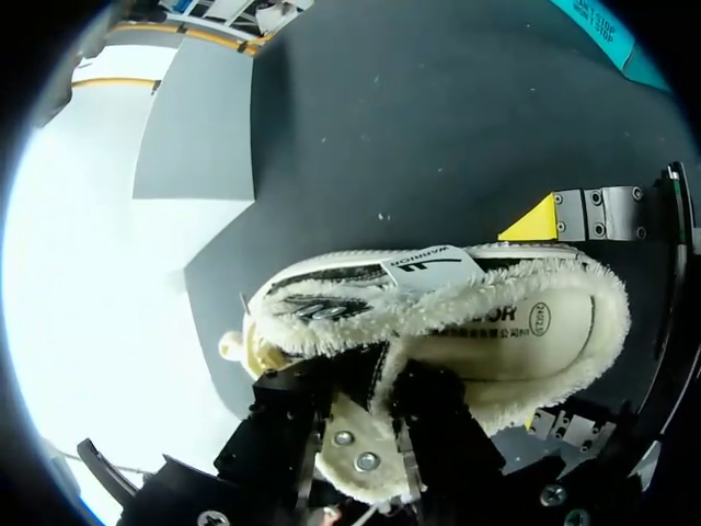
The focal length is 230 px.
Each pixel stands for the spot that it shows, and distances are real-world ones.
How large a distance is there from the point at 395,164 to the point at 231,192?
0.172 m

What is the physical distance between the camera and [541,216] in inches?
2.91

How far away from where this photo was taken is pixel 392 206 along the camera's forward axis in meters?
0.150

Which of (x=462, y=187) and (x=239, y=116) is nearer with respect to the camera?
(x=462, y=187)

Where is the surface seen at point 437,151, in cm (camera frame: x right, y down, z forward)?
(5.1, -7.5, 12.8)

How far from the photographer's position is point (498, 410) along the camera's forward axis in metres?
0.074

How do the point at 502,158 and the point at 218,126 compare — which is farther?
the point at 218,126

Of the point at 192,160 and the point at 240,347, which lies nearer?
the point at 240,347

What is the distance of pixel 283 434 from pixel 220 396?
1.870ft

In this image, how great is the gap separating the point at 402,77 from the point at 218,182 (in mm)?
198

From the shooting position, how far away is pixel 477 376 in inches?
4.18

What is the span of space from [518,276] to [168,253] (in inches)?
17.13

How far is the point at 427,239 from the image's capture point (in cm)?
14.0

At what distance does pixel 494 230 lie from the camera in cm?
11.6

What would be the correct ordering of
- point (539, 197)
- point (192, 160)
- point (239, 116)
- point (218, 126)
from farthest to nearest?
point (239, 116), point (218, 126), point (192, 160), point (539, 197)

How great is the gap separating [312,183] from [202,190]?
0.114m

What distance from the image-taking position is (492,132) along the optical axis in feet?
0.346

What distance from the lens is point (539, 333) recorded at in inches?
3.44

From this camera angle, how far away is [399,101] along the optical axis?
13.4 cm

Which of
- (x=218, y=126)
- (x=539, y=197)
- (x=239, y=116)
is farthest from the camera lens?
(x=239, y=116)

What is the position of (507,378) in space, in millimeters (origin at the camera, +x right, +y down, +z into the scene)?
(82, 59, 96)

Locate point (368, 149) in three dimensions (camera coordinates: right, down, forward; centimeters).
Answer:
(0.8, -8.8, 15.4)

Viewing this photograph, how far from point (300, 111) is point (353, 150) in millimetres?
89
